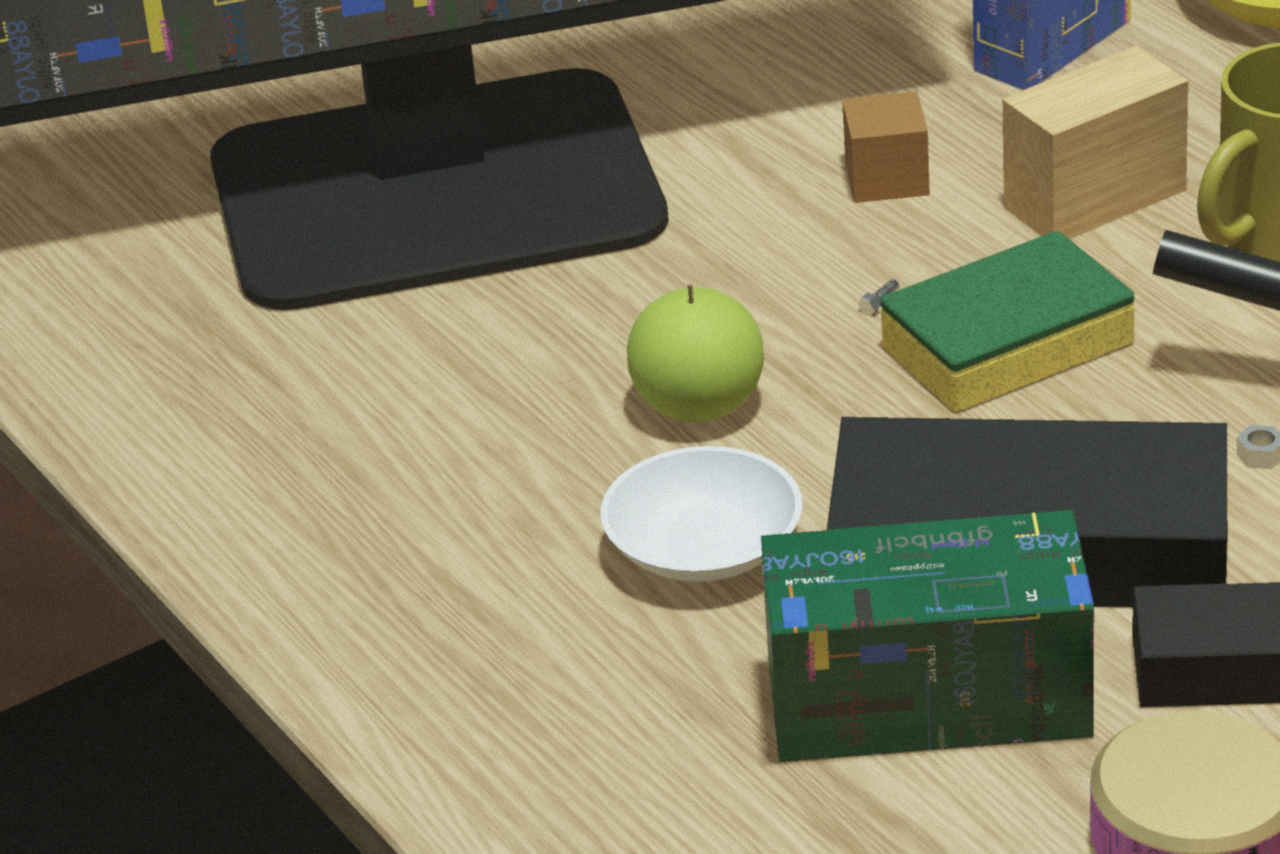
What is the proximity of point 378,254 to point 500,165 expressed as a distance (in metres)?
0.10

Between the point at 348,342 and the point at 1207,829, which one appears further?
the point at 348,342

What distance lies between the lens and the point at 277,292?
189.5 cm

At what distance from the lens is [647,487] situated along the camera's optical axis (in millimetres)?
1737

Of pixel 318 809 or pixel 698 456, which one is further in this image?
pixel 318 809

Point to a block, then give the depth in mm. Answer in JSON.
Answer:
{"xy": [1095, 143], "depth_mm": 1878}

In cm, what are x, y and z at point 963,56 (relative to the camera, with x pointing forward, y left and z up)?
(204.9, -17.4, 19.9)

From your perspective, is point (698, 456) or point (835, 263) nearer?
point (698, 456)

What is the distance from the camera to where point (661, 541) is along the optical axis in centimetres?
172.2

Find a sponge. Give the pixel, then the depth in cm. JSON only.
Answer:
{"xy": [1007, 320], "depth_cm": 179.7}

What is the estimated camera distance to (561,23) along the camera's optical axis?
1.93 meters

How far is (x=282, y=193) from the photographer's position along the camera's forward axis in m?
1.97

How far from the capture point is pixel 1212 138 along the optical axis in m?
1.97

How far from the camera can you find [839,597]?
157.5 centimetres

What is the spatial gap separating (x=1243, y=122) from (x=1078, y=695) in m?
0.37

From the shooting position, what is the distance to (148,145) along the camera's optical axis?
2034 millimetres

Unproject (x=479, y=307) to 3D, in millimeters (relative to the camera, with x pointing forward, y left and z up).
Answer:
(1890, 80, 59)

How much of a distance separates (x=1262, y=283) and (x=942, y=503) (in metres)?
0.20

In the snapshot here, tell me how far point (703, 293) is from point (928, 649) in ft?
0.91
